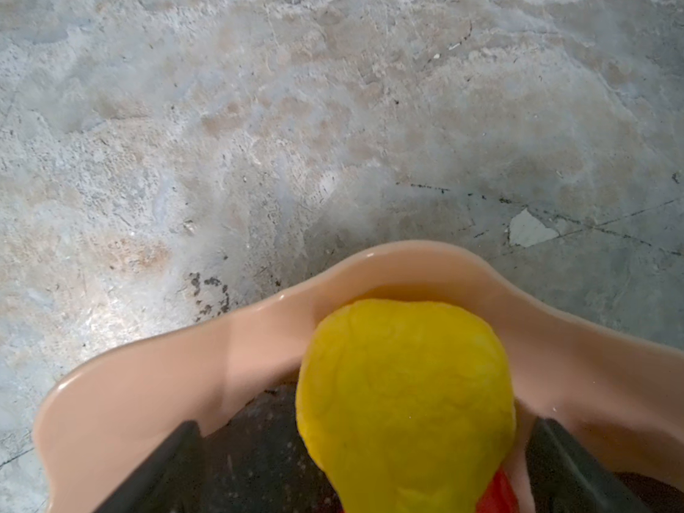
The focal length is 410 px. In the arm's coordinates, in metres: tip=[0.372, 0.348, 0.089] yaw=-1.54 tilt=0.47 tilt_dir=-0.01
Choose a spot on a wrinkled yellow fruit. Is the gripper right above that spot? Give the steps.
Wrinkled yellow fruit: at (403, 392)
Where the gripper would land: (360, 443)
Gap right in the image ≈ 0.009 m
Gap up in the image ≈ 0.014 m
Image right, in the arm's axes = (cos(yaw), sin(yaw)) = (cos(-1.54), sin(-1.54)) = (0.031, -1.000)
Image up, in the arm's axes = (-sin(yaw), cos(yaw)) = (1.000, 0.031)
Move = gap right * image right + gap up * image up = 0.009 * (0.031, -1.000) + 0.014 * (1.000, 0.031) = (0.014, -0.009) m
Goal = tip + move = (0.372, 0.348) + (0.014, -0.009) = (0.386, 0.339) m
Distance to move = sqrt(0.014^2 + (-0.009)^2) = 0.017 m
Lined up (within 0.02 m)? 0.017 < 0.02, so yes
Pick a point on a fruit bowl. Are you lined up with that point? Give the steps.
Fruit bowl: at (664, 418)
Where the gripper would land: (360, 443)
Gap right in the image ≈ 0.092 m
Gap up in the image ≈ -0.009 m (as if seen from straight overhead; perspective puts the point's pixel above the landing spot)
Image right, in the arm's axes = (cos(yaw), sin(yaw)) = (cos(-1.54), sin(-1.54)) = (0.031, -1.000)
Image up, in the arm's axes = (-sin(yaw), cos(yaw)) = (1.000, 0.031)
Move = gap right * image right + gap up * image up = 0.092 * (0.031, -1.000) + (-0.009) * (1.000, 0.031) = (-0.006, -0.092) m
Goal = tip + move = (0.372, 0.348) + (-0.006, -0.092) = (0.366, 0.256) m
Distance to move = sqrt((-0.006)^2 + (-0.092)^2) = 0.092 m
Lined up (within 0.02 m)? 0.092 >= 0.02, so no
